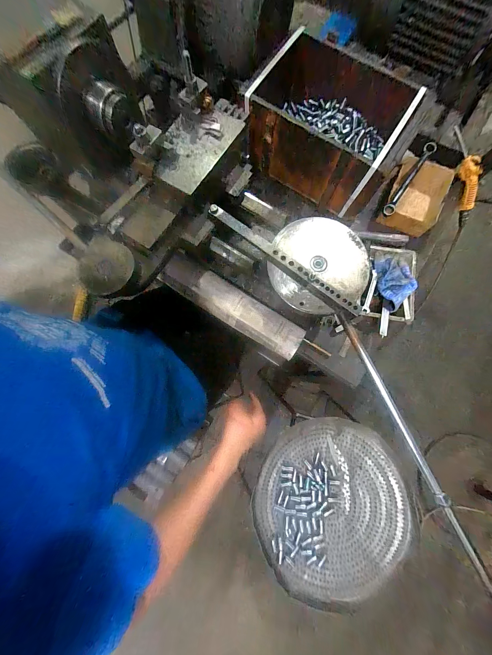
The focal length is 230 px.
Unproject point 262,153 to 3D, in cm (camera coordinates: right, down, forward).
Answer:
(3.9, -42.3, 56.8)

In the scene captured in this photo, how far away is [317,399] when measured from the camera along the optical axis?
2.047 ft

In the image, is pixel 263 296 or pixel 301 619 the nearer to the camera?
pixel 263 296

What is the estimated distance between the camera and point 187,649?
3.682 feet

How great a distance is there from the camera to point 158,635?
3.791 ft

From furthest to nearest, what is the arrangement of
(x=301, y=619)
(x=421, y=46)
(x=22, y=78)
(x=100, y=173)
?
(x=301, y=619)
(x=421, y=46)
(x=100, y=173)
(x=22, y=78)

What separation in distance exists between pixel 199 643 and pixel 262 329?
165.4 centimetres

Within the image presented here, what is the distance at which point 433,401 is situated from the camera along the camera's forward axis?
1235 mm

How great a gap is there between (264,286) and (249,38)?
0.507 metres

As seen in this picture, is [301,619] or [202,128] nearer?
[202,128]

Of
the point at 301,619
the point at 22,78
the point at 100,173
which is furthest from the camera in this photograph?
the point at 301,619

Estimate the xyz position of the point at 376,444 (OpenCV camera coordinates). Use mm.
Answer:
(338, 303, 603)

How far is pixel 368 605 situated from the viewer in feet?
3.718

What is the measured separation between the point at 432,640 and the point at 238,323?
1706mm

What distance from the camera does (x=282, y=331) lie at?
0.514m

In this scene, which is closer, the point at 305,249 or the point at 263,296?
the point at 305,249

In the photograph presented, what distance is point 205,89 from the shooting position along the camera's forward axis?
0.407 meters

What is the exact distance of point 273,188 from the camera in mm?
628

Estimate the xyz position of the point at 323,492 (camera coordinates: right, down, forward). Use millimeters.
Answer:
(193, 410, 579)

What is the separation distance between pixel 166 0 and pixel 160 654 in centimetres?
232.4

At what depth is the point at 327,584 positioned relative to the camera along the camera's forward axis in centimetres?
53.7

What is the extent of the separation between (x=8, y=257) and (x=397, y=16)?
6.252ft

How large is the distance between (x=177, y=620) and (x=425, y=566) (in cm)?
128.4
